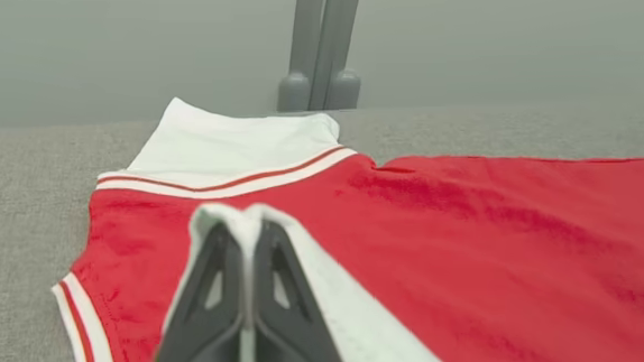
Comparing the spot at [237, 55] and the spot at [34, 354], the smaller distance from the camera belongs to the spot at [34, 354].
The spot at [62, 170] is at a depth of 323 millimeters.
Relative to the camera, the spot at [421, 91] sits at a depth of 778 millimeters.
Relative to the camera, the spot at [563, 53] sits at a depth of 792 millimeters.
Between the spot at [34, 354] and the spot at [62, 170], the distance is 137 millimeters.
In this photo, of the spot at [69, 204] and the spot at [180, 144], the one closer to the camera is the spot at [69, 204].
